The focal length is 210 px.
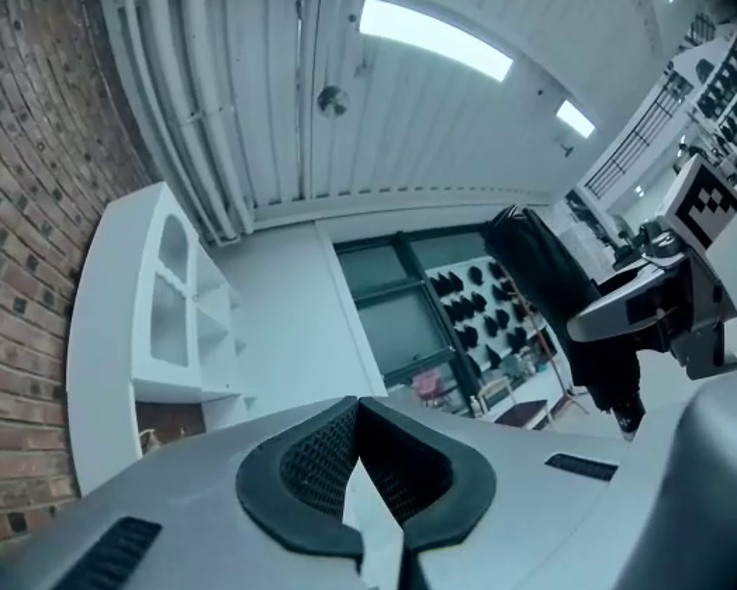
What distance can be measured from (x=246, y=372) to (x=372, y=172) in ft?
6.74

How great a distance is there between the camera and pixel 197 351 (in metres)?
0.55

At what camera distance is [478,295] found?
7.945 feet

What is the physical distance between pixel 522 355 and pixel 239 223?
331.0 centimetres

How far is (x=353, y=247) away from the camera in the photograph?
2.40m

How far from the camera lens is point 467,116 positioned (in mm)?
1621

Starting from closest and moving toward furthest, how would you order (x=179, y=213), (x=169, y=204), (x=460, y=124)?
1. (x=169, y=204)
2. (x=179, y=213)
3. (x=460, y=124)

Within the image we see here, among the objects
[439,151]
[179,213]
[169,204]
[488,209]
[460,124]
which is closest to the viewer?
[169,204]

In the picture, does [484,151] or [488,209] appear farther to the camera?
[488,209]

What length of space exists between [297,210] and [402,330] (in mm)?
1549

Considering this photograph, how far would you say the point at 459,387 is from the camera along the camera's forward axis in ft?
6.60

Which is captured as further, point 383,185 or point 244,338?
point 383,185

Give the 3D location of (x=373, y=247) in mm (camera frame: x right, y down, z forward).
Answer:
(63, -576, 2515)

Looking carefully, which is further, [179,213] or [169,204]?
[179,213]

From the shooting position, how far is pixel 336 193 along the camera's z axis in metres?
2.04

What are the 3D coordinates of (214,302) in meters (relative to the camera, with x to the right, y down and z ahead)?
(-0.856, 0.041, 1.013)

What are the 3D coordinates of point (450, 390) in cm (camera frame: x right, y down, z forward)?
(83.9, 96.4, 199.2)

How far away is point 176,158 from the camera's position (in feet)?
2.65

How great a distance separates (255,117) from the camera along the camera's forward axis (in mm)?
1104

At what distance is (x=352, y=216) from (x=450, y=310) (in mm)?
1449

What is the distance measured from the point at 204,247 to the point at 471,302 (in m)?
2.83

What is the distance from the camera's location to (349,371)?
4.828 ft

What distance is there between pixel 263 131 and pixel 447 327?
2345mm
